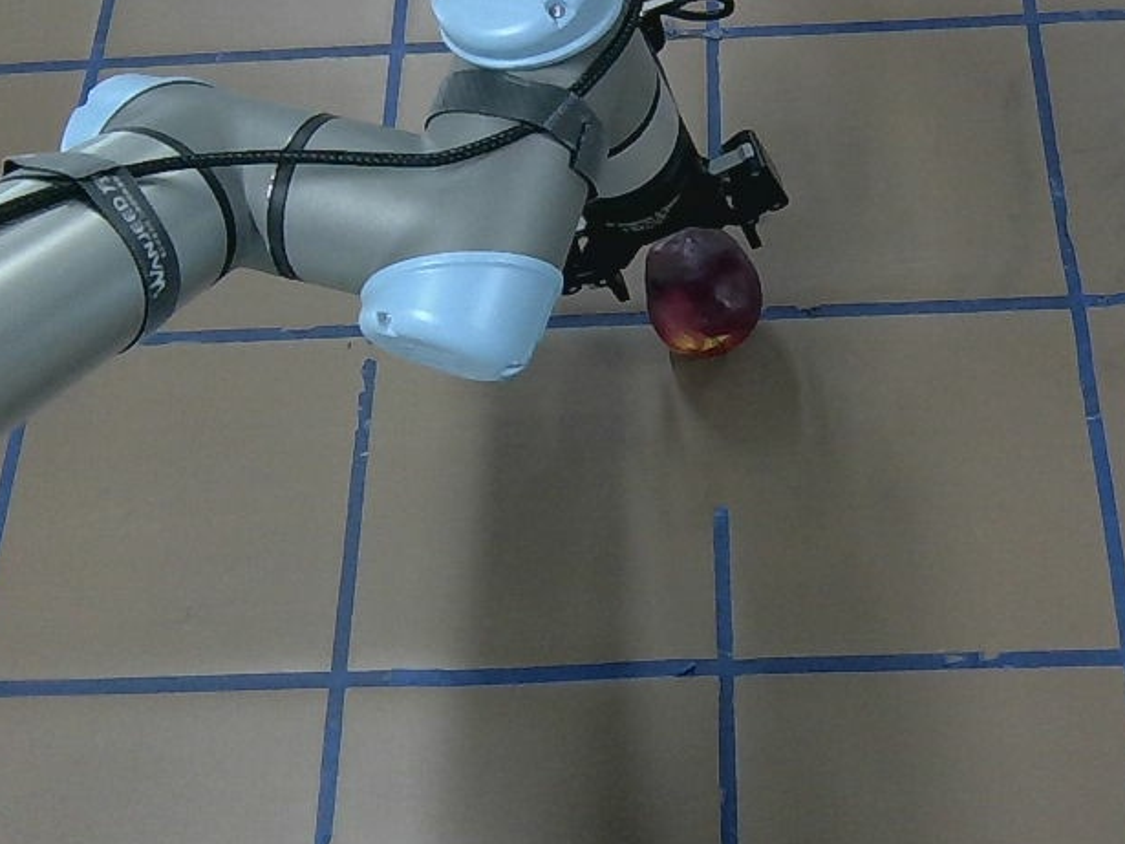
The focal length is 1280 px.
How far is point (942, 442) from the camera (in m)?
0.838
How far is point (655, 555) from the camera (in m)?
0.817
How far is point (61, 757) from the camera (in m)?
0.785
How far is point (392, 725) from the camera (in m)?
0.780
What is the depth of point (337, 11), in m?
1.009
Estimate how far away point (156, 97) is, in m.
0.546
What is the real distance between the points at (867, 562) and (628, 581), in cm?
15.2
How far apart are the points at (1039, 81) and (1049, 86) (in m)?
0.008
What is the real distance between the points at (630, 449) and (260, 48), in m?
0.448
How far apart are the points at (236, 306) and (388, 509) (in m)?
0.197
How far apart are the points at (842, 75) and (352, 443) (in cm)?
44.4
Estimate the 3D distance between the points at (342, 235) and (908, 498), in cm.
43.6
